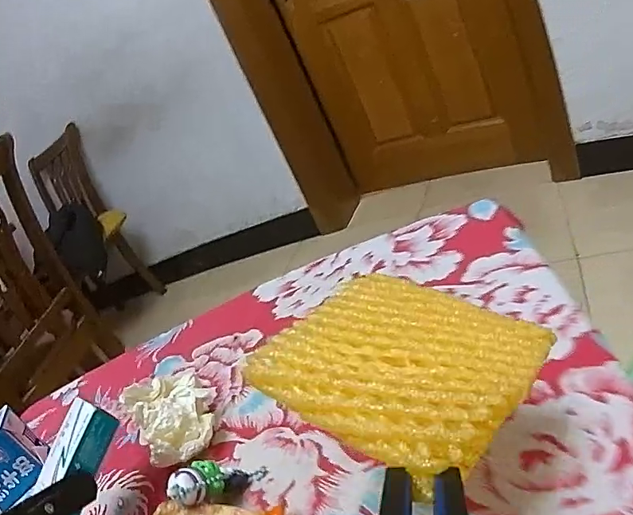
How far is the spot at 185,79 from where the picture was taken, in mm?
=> Estimated at 1736 millimeters.
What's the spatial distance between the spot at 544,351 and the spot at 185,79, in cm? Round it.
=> 184 centimeters or so.
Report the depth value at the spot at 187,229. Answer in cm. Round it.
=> Maybe 214 centimeters.
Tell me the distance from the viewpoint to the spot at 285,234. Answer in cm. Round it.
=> 200 centimeters from the camera.
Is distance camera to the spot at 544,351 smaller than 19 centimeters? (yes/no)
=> Yes.
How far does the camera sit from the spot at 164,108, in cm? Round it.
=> That's 183 centimeters.
